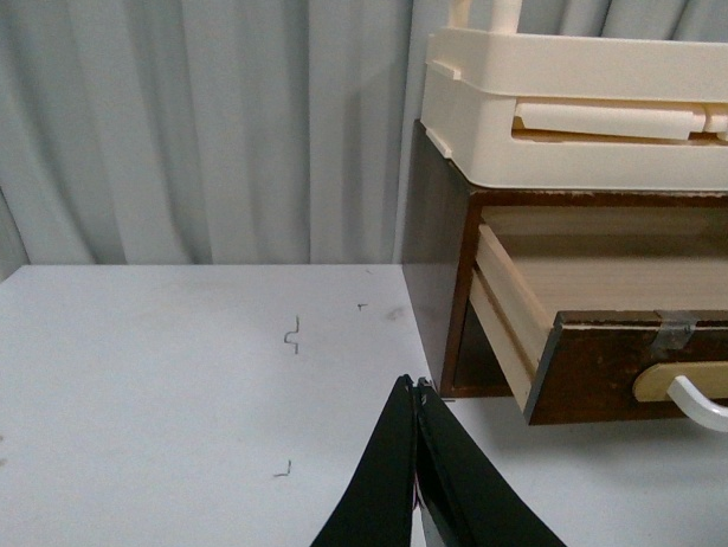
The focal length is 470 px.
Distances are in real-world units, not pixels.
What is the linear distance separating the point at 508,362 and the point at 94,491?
33.8 cm

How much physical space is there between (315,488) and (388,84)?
0.456m

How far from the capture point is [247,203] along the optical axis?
643 millimetres

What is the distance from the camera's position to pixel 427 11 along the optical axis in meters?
0.526

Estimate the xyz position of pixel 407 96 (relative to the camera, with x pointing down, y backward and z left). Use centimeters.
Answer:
(-21.3, -57.2, -5.3)

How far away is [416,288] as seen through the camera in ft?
1.889

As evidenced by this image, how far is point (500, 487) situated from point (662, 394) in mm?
254

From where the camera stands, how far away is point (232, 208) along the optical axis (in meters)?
0.645

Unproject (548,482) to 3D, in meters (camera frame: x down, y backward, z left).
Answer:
(0.173, -0.386, -0.153)

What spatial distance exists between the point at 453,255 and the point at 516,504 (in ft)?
1.117

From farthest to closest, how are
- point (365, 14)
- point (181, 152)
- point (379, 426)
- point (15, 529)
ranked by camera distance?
point (181, 152)
point (365, 14)
point (15, 529)
point (379, 426)

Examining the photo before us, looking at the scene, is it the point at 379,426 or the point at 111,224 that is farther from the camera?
the point at 111,224

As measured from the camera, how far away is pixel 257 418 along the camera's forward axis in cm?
44.2

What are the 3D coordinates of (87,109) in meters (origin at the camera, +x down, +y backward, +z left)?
(-0.200, -0.570, 0.337)

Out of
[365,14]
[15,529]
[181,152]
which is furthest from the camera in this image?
[181,152]

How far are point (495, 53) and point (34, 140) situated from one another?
0.553 m

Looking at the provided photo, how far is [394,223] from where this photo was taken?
2.216 ft

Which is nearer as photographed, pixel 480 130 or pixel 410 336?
pixel 480 130

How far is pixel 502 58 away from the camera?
0.326 metres

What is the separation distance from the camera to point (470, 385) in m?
0.452

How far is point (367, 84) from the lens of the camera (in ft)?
1.886

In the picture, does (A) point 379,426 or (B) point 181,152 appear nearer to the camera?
(A) point 379,426

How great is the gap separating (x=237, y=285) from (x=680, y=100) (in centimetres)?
51.7
